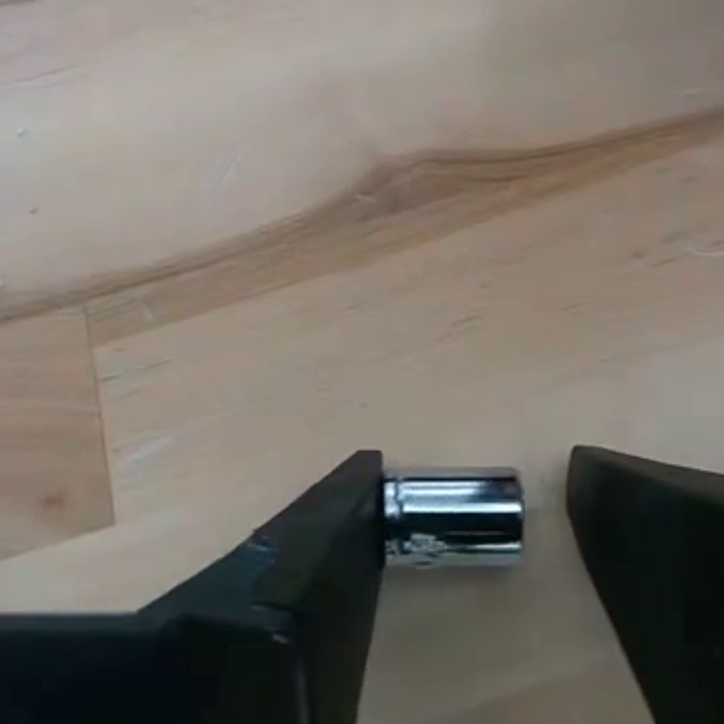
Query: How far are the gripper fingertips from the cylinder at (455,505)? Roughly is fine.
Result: 1 cm
